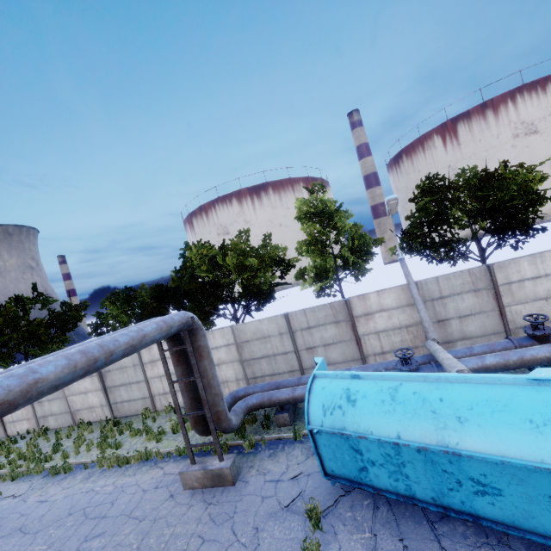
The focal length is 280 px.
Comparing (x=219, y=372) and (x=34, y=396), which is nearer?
(x=34, y=396)

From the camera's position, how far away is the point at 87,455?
12578 mm

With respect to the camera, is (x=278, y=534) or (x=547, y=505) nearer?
(x=547, y=505)

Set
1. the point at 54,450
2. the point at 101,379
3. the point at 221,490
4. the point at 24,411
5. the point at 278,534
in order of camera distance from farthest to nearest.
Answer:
the point at 24,411
the point at 101,379
the point at 54,450
the point at 221,490
the point at 278,534

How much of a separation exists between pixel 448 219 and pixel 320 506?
14.7 meters

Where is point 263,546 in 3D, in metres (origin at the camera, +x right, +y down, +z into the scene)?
(-0.25, 5.90, 6.00)

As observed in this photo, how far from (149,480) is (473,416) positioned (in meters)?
10.2

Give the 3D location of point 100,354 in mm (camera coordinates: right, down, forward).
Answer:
(-3381, 1520, 5316)

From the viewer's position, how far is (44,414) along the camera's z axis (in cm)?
1717

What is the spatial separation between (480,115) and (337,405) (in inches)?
3358

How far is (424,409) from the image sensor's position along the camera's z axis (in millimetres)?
5277

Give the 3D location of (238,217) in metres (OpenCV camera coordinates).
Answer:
(-10.67, -16.56, 78.50)

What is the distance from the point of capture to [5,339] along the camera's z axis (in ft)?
61.4

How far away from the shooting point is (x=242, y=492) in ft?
25.5

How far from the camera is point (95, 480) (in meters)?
10.4

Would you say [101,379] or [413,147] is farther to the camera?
[413,147]

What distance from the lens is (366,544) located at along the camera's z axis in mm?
5527

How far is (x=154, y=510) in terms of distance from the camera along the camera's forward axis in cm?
805

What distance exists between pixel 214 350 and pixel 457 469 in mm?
11343

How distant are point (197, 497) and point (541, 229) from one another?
1901 centimetres

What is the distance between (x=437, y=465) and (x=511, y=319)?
9181mm

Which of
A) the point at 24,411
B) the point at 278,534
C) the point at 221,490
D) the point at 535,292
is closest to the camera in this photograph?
the point at 278,534

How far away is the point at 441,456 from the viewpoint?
4.91m
